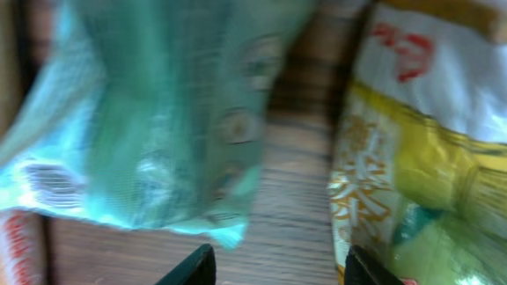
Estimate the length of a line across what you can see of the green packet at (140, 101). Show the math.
True size ≈ 5.5 cm
Endpoints: (36, 83), (262, 122)
Apparent size = √((262 - 36)² + (122 - 83)²) = 229 px
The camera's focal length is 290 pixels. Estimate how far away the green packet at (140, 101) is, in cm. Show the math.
Distance = focal length × true size / apparent size = 290 × 5.5 / 229 = 7.0 cm
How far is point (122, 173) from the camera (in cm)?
7.2
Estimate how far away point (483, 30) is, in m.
0.083
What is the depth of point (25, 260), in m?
0.110
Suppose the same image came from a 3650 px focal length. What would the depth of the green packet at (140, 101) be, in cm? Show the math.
Distance = focal length × true size / apparent size = 3650 × 5.5 / 229 = 87.7 cm
